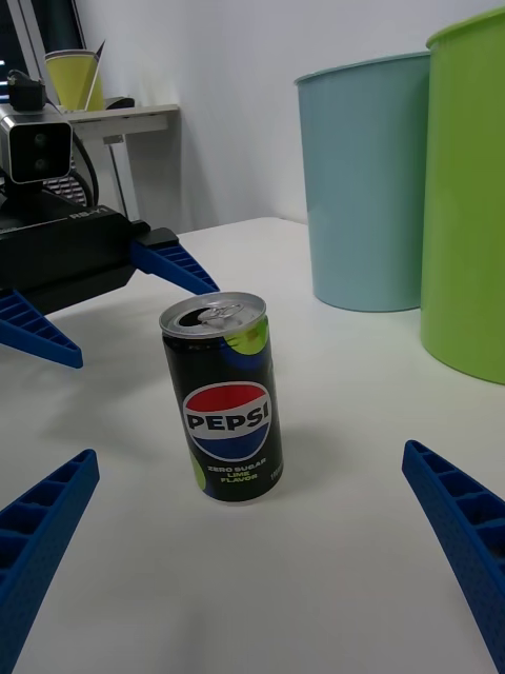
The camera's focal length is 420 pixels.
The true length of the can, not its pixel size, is 4.3 in.
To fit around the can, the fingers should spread 1.9 in.
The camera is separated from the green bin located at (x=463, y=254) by 10.9 in.
